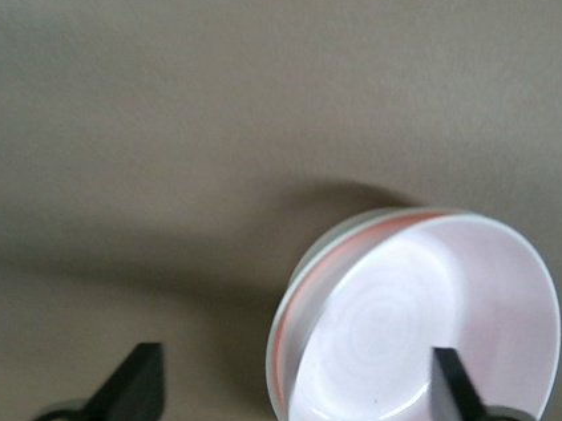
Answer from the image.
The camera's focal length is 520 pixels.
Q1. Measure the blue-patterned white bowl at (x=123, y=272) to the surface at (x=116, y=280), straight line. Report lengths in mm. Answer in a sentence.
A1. I don't see any blue-patterned white bowl in this image.

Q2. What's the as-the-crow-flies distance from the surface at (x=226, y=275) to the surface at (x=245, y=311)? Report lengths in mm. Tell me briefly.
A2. Estimated: 19 mm.

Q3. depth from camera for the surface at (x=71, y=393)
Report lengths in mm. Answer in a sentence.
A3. Its depth is about 236 mm.

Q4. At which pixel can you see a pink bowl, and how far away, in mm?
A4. (x=432, y=302), 225 mm

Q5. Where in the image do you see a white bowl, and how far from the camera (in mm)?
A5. (x=287, y=323), 190 mm

